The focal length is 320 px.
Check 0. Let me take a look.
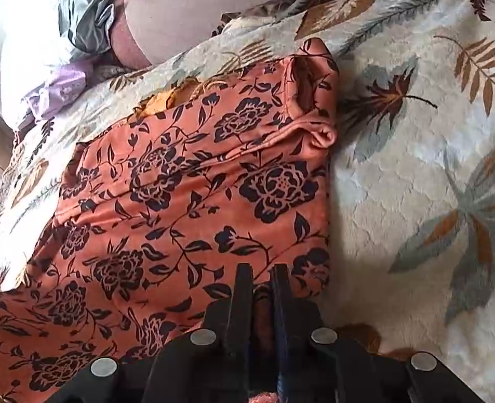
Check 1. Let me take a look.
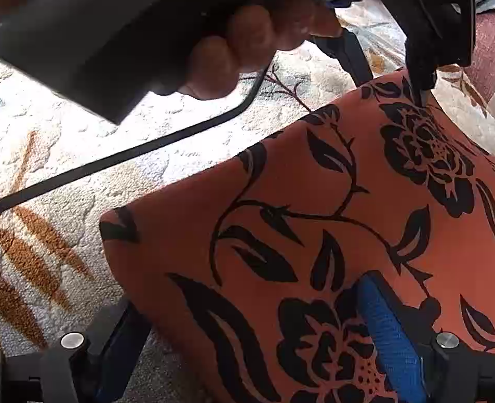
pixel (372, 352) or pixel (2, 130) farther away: pixel (2, 130)
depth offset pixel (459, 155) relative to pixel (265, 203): 4.5 cm
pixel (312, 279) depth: 10.5 cm
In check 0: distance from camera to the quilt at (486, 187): 21.8 cm
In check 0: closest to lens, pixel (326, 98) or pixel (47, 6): pixel (326, 98)
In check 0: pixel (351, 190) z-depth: 28.8 cm
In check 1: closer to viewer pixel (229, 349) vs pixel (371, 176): pixel (229, 349)
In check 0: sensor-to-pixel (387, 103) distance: 31.7 cm
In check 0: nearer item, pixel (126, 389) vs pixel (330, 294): pixel (126, 389)
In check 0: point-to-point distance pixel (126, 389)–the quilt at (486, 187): 28.4 cm
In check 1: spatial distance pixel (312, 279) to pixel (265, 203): 3.1 cm
